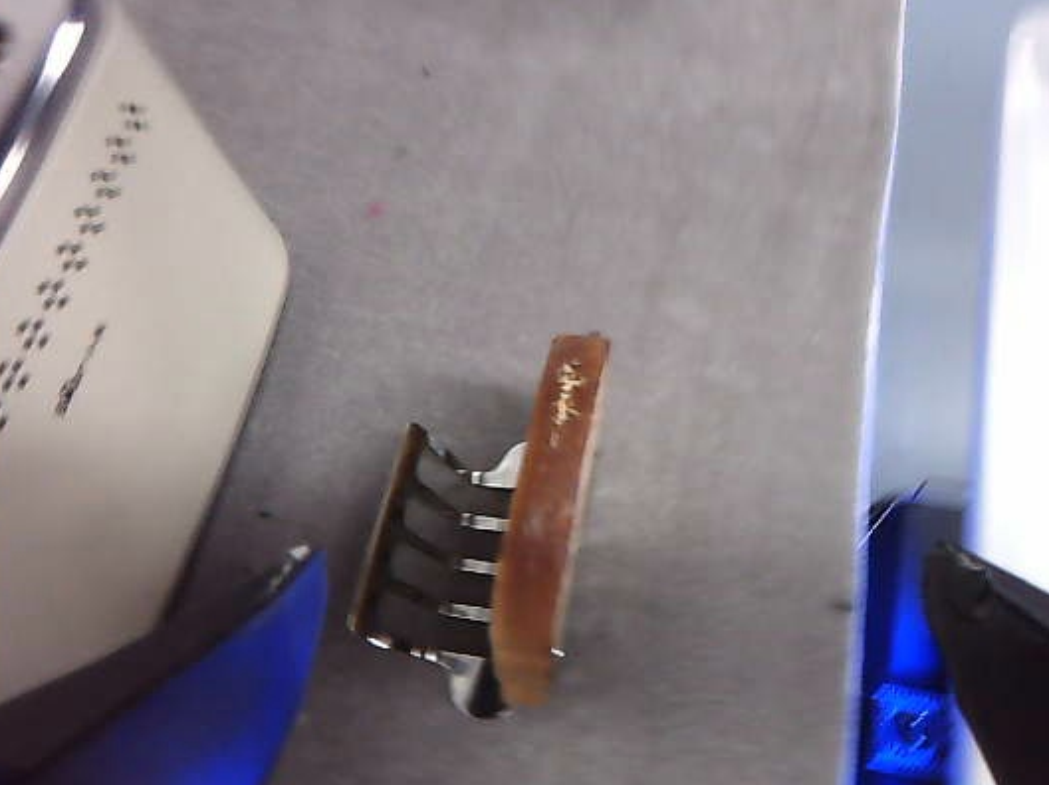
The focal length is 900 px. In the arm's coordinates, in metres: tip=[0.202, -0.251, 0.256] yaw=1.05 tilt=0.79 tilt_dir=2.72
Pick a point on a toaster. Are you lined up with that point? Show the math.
Toaster: pixel (133, 264)
Spot straight below the gripper: (692, 721)
Offset right in the picture ≈ -0.181 m
Offset up in the picture ≈ 0.139 m
Picture right, in the arm's axes = (cos(yaw), sin(yaw)) = (cos(1.05), sin(1.05)) = (0.498, 0.867)
Picture up, in the arm's axes = (-sin(yaw), cos(yaw)) = (-0.867, 0.498)
Move = offset right * picture right + offset up * picture up = -0.181 * (0.498, 0.867) + 0.139 * (-0.867, 0.498) = (-0.211, -0.088) m
Target = tip + move = (0.202, -0.251) + (-0.211, -0.088) = (-0.009, -0.339) m
Length of the move = sqrt((-0.211)^2 + (-0.088)^2) = 0.229 m
Lined up (within 0.02 m)? 0.229 >= 0.02, so no
